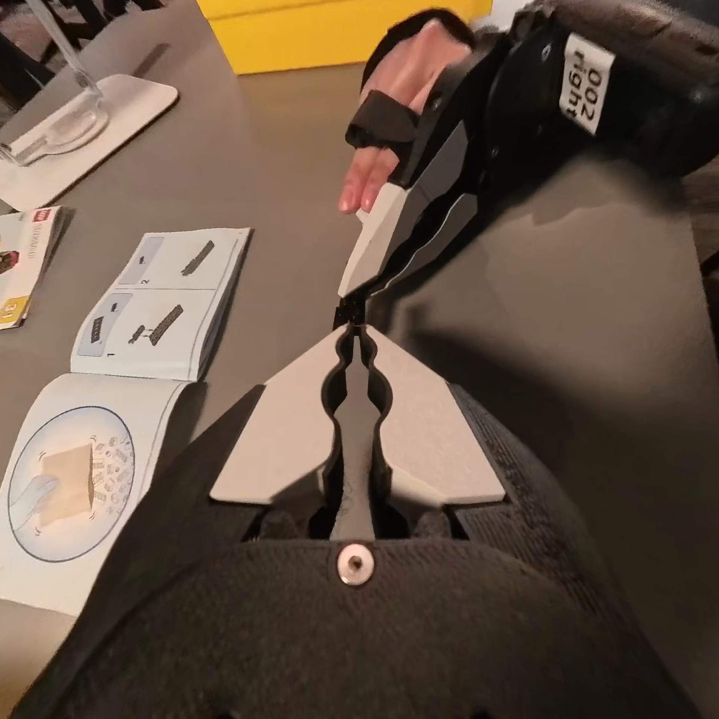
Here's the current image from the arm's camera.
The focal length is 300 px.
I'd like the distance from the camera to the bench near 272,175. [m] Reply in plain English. From the lens, the bench near 272,175 is about 0.278 meters away.
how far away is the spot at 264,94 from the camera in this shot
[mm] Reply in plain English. The distance between the lens and the spot at 264,94 is 337 millimeters.
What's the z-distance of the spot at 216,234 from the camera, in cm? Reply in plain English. Along the camera's viewing axis, the spot at 216,234 is 25.4 centimeters out.
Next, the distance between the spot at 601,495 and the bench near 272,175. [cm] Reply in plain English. The distance from the spot at 601,495 to the bench near 272,175 is 33.3 centimeters.
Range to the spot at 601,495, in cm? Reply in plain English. The camera sees the spot at 601,495 at a depth of 14.3 centimeters.
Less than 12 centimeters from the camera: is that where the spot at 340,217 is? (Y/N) N
